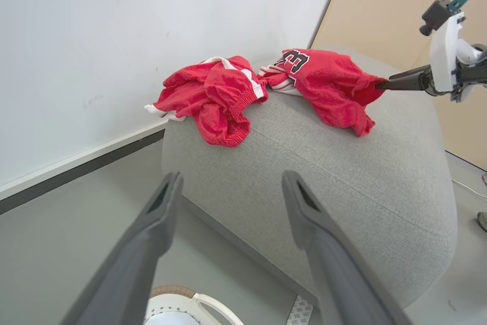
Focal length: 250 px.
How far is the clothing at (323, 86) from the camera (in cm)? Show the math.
Actual size ≈ 10.0 cm
Opposite edges: (312, 104), (344, 55)
Size in pixels = sqrt((344 - 312)^2 + (104 - 55)^2) = 59 px
Distance = focal length * actual size / size in pixels = 250 * 10.0 / 59 = 42.4 cm
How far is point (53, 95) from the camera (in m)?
0.503
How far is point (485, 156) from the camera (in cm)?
130.4
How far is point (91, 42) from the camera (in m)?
0.509
